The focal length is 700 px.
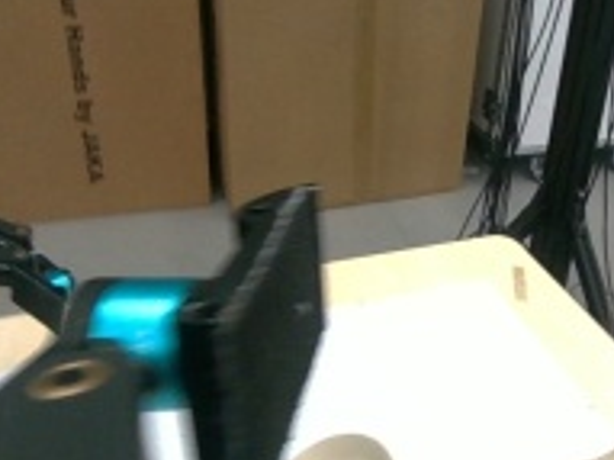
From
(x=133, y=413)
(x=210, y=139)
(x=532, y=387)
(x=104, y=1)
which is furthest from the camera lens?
(x=210, y=139)

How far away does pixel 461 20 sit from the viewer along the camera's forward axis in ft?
6.37

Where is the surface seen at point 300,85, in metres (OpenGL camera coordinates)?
(-0.010, 0.392, -1.923)

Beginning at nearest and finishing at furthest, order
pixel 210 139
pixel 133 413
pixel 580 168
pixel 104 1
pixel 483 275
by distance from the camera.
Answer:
pixel 133 413
pixel 483 275
pixel 580 168
pixel 104 1
pixel 210 139

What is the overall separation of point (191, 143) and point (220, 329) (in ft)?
6.52

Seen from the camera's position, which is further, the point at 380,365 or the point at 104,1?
the point at 104,1

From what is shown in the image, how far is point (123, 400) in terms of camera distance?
0.224ft

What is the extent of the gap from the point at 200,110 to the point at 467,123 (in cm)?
78.6

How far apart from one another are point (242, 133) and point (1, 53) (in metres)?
0.58

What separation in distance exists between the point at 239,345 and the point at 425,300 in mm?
606

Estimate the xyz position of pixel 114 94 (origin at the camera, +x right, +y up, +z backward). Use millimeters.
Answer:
(-478, 347, -1910)

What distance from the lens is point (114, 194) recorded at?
2.04 metres

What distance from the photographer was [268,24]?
182.0cm

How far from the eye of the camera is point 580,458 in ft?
1.64

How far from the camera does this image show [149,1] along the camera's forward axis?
1.81 m

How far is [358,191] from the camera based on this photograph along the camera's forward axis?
2137mm

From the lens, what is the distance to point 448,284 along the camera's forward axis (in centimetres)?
69.4

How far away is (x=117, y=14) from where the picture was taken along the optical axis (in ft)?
5.95

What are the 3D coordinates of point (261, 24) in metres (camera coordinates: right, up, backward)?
(-0.107, 0.522, -1.815)

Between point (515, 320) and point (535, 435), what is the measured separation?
0.15 metres

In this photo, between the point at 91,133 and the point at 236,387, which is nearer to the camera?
the point at 236,387

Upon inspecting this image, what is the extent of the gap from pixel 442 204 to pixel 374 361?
5.375 feet

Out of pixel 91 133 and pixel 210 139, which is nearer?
pixel 91 133
